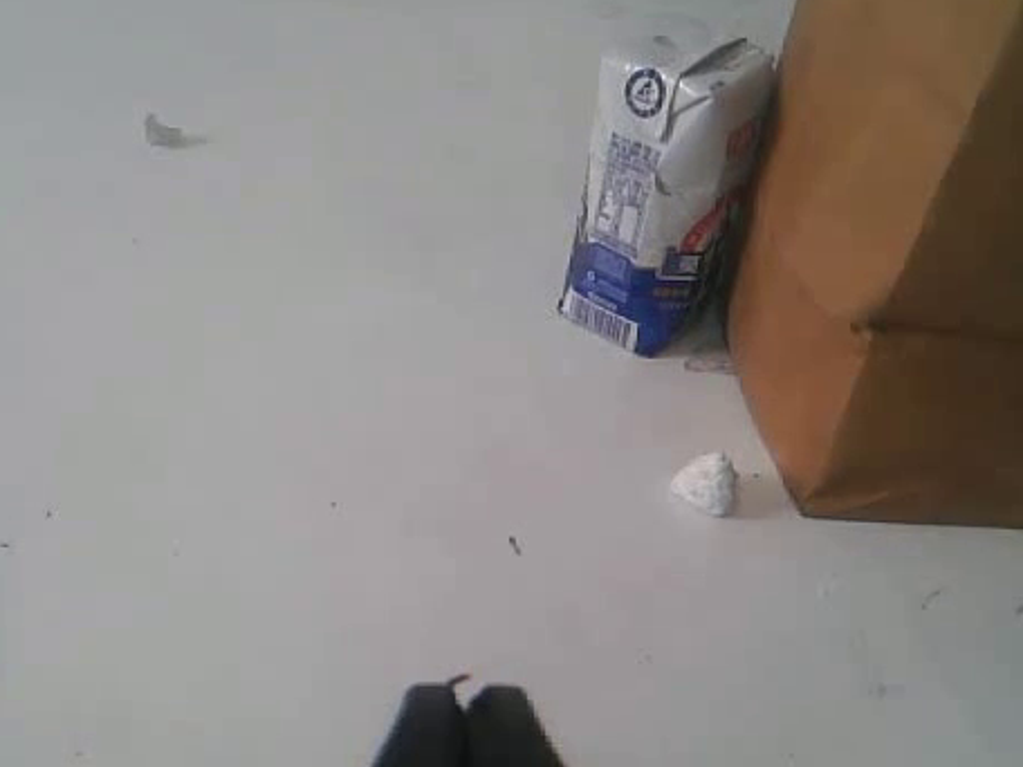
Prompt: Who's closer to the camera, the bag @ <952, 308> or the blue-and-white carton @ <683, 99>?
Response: The bag is closer to the camera.

